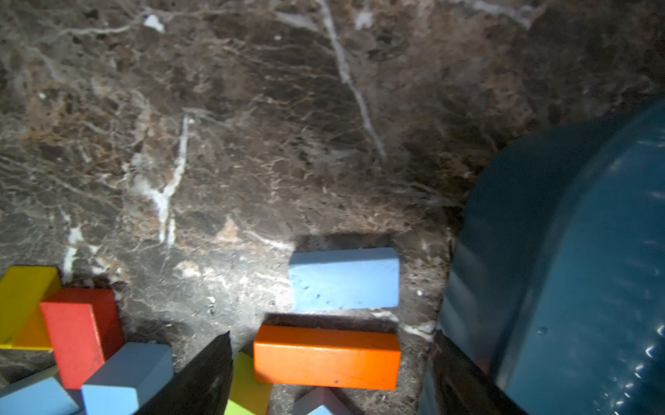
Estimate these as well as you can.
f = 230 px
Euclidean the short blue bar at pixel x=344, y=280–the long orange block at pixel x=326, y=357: 0.050 m
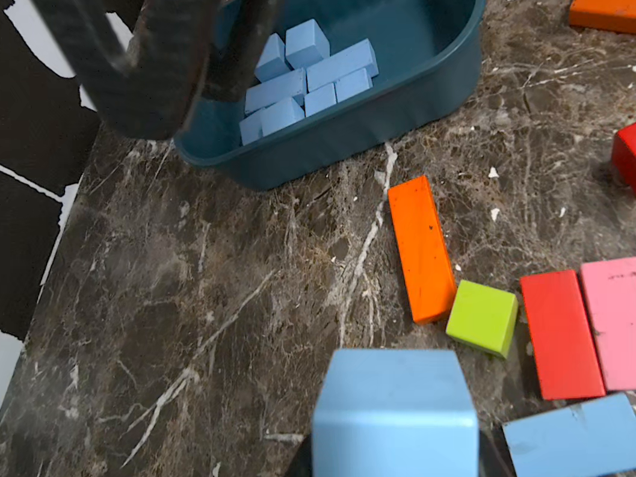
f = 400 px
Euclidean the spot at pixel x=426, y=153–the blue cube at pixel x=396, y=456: 0.245 m
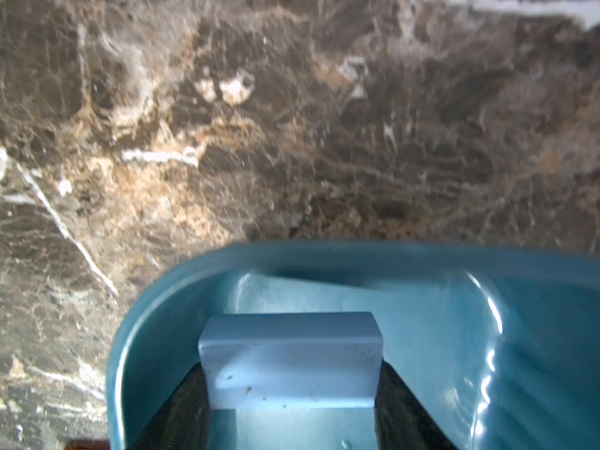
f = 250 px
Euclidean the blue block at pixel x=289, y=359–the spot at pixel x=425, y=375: 0.088 m
